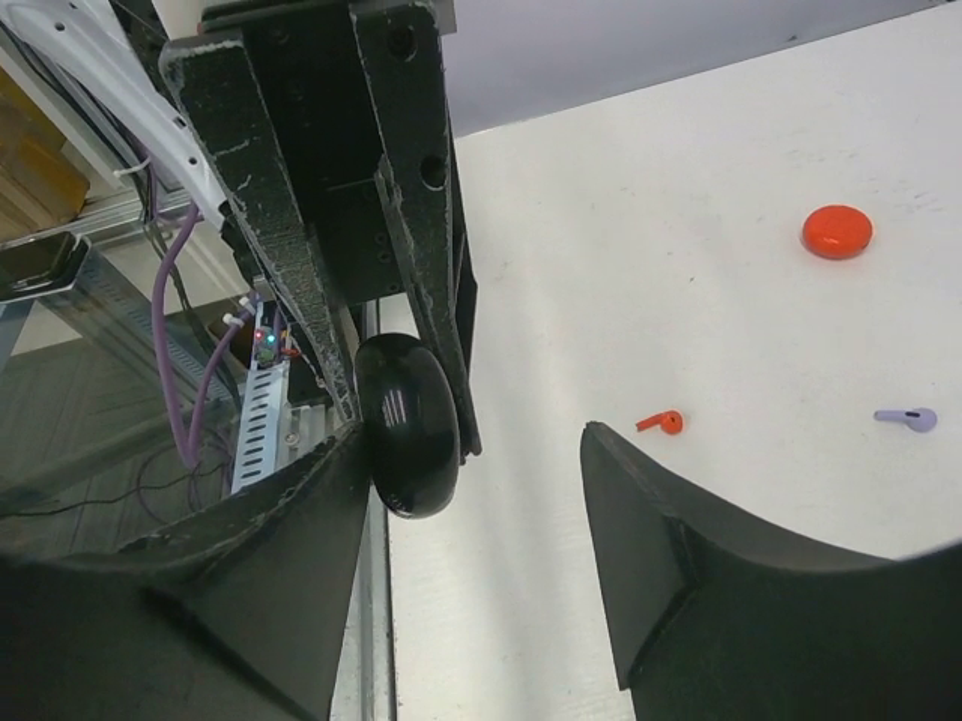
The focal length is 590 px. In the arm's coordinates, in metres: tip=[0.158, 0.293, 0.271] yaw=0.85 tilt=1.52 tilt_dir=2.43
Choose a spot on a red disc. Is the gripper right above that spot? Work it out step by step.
Red disc: at (836, 232)
Spot straight below the gripper: (477, 434)
Error right in the picture ≈ 0.236 m
Error up in the picture ≈ 0.284 m
Picture right, in the arm's axes = (cos(yaw), sin(yaw)) = (cos(0.85), sin(0.85)) = (0.660, 0.751)
Picture up, in the arm's axes = (-sin(yaw), cos(yaw)) = (-0.751, 0.660)
Move = error right · picture right + error up · picture up = 0.236 · (0.660, 0.751) + 0.284 · (-0.751, 0.660) = (-0.058, 0.365) m
Target = tip + move = (0.158, 0.293) + (-0.058, 0.365) = (0.100, 0.658) m
Length of the move = √((-0.058)² + 0.365²) = 0.370 m
Lined up (within 0.02 m)? 0.370 ≥ 0.02, so no
